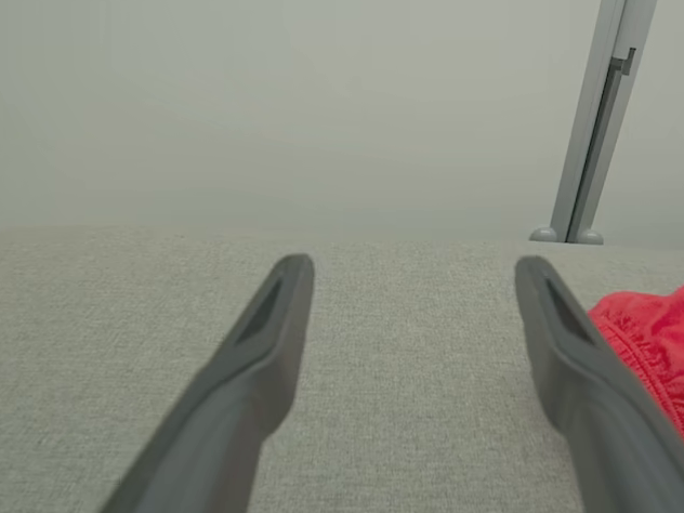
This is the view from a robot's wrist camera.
closer one? point (672, 88) / point (97, 162)
Answer:
point (672, 88)
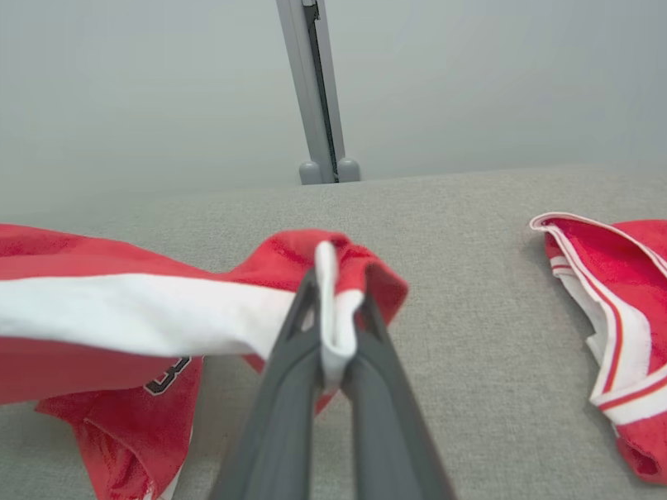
closer one? point (82, 306) / the garment at (134, 450)
Answer:
point (82, 306)
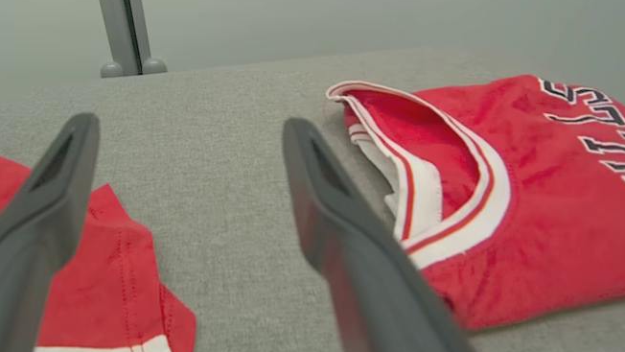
closer one? the folded jersey at (590, 224) / point (9, 34)
Answer:
the folded jersey at (590, 224)
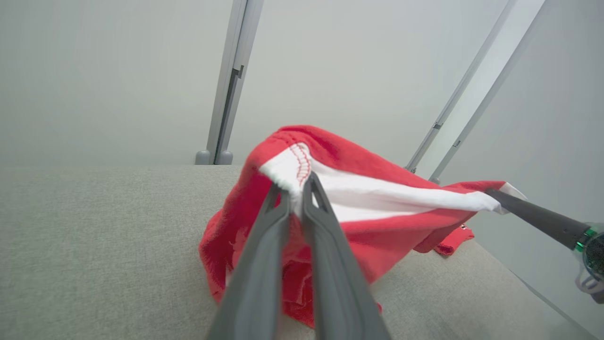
closer one? point (531, 171) / point (476, 174)
Answer:
point (531, 171)
